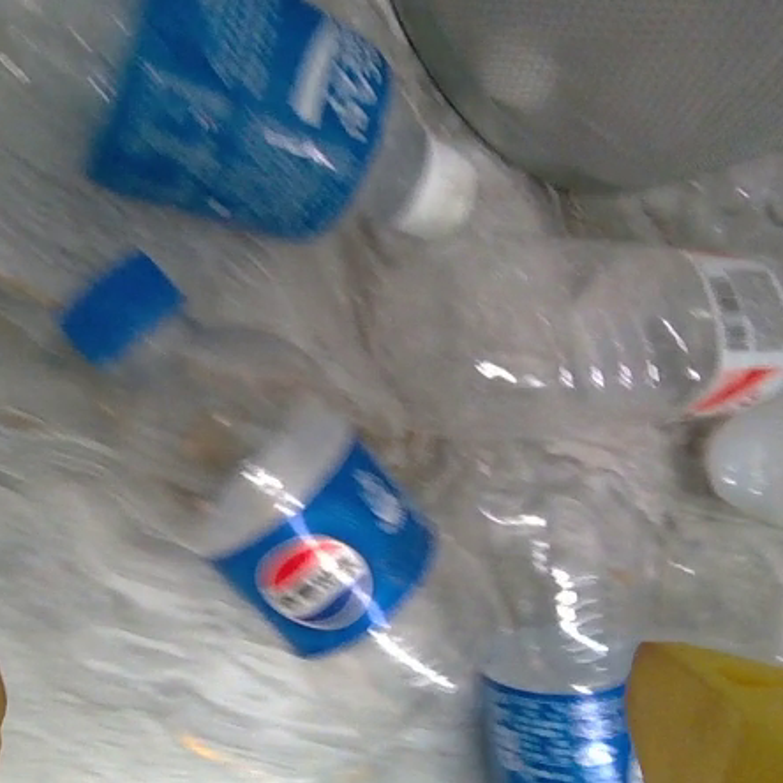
Would cropping away the right half of this picture keep the white-capped blue-label bottle near x=258, y=108 in view?
Options: yes | no
yes

From which side should air be blown at the white-capped blue-label bottle near x=258, y=108 to move it away from the photo's middle, left or right?
Options: right | left
right

